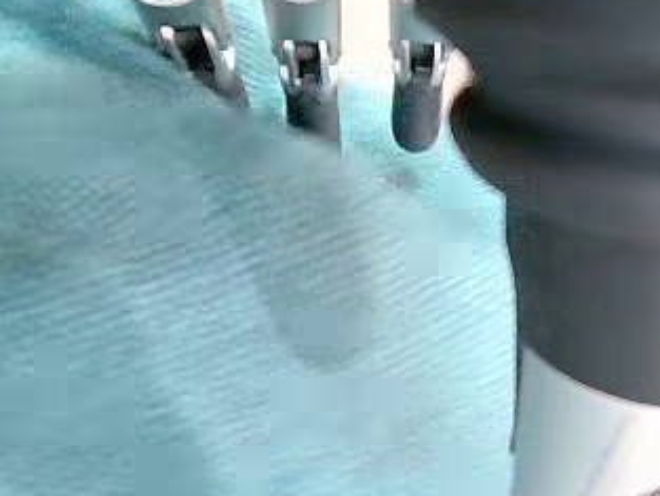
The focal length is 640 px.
From where this photo was taken, how far away is the spot at pixel (656, 461)?
Answer:
It's roughly 6.4 centimetres from the lens.
So how far away from us is the spot at pixel (614, 440) in this picture?
Answer:
I'd say 6.5 centimetres.
How far back from the lens is the spot at pixel (547, 311)?
Answer:
That's 6.5 centimetres.
Tell me how far into the scene the spot at pixel (549, 304) sits, measured from the camera.
Answer:
That's 6.4 centimetres.
Are the camera and the spot at pixel (612, 112) separated by more than 2 centimetres? (Y/N)
Answer:
Y.
Taking 3 centimetres as the threshold, is the spot at pixel (500, 138) beyond it from the camera? (Y/N)
Answer:
Y.
Tell me the distance from the viewpoint to the spot at pixel (287, 3).
Answer:
It's 11.5 centimetres away.
